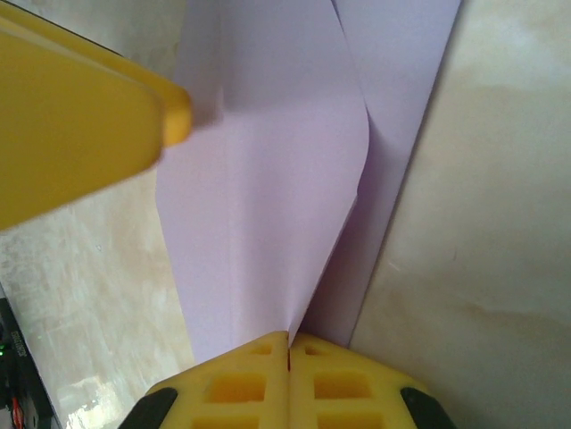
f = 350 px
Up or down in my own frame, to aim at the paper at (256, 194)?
up

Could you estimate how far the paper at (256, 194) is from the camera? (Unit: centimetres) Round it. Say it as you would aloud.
ten centimetres

